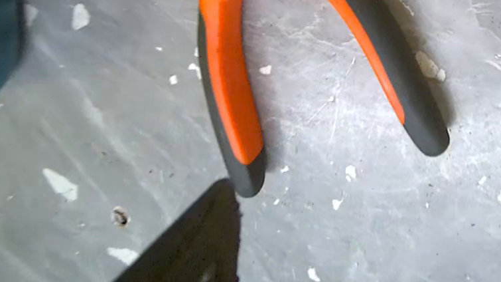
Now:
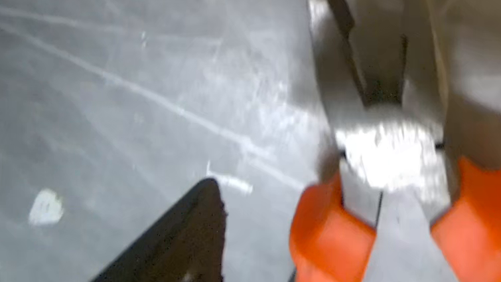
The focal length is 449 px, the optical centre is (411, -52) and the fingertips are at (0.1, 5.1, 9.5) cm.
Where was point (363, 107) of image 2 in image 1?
out of view
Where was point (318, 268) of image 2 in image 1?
out of view
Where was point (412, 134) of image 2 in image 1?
out of view
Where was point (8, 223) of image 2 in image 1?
[63, 33]
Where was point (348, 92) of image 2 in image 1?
out of view
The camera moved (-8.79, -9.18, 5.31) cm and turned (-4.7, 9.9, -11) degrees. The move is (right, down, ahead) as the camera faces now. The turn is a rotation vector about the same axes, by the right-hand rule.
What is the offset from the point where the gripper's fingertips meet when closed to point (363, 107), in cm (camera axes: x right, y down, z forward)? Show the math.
Same point in image 1: out of view, so can't triangulate
Estimated depth ~ 9.9 cm
Right of the camera ~ -1.1 cm
Down from the camera ~ 3.3 cm
Offset = (right, down, depth) - fingertips = (-1.1, 3.3, 9.9) - (0.1, 5.1, 9.5) = (-1.2, -1.8, 0.4) cm
If I closed now, would that point be between the fingertips? maybe
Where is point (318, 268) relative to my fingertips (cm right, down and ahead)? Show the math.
Same point in image 1: out of view, so can't triangulate
Estimated depth ~ 10.3 cm
Right of the camera ~ -2.1 cm
Down from the camera ~ 6.8 cm
Offset = (right, down, depth) - fingertips = (-2.1, 6.8, 10.3) - (0.1, 5.1, 9.5) = (-2.2, 1.7, 0.8) cm
If I closed now, would that point be between the fingertips? no
